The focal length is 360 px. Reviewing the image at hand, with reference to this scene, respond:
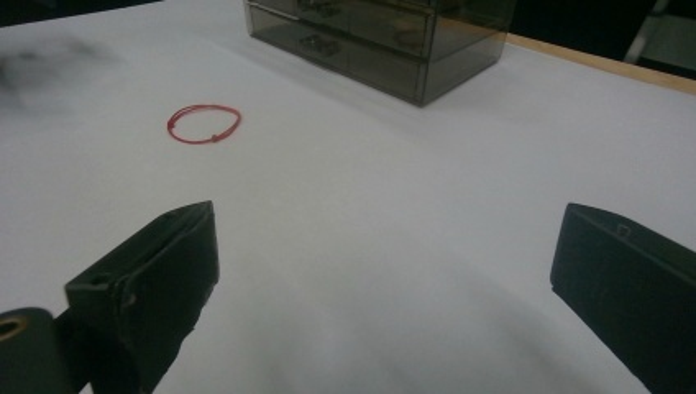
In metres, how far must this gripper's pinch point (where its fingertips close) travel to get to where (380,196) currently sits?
0.094

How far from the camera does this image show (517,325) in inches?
5.83

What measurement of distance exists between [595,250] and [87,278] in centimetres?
9.8

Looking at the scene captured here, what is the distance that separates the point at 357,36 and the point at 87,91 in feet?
0.755

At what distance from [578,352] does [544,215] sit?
77 millimetres

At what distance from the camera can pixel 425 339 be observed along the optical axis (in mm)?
144

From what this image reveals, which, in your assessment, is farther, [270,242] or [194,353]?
[270,242]

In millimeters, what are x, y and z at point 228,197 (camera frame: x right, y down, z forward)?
(-68, 1, 204)

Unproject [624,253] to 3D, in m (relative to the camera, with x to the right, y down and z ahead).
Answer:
(0.056, 0.011, 0.071)

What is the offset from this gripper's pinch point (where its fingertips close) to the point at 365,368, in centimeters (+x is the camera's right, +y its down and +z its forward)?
(-0.2, 5.9, 2.3)

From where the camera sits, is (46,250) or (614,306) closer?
(614,306)

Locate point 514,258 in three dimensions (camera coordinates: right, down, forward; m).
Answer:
(0.082, 0.030, 0.174)

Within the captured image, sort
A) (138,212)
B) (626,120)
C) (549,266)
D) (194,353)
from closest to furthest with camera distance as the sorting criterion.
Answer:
(194,353), (549,266), (138,212), (626,120)

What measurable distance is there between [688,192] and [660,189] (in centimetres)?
1.4

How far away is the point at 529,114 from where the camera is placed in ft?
0.901

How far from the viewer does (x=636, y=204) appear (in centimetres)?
20.2

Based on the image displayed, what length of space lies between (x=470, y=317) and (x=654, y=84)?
12.27 inches

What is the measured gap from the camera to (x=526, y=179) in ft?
0.713

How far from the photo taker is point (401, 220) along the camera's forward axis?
0.191 metres

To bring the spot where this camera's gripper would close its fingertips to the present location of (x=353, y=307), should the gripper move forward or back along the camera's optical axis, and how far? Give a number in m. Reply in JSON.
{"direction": "forward", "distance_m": 0.041}

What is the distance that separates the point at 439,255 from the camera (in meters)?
0.175

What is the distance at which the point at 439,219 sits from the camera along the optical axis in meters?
0.192

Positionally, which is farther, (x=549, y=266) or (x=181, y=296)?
(x=549, y=266)

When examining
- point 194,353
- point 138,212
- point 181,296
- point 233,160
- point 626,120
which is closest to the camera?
point 181,296

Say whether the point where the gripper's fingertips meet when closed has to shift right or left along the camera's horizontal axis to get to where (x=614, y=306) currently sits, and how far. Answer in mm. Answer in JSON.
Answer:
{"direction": "right", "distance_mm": 48}

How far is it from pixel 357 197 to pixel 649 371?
5.89 inches

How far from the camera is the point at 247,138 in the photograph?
0.811ft
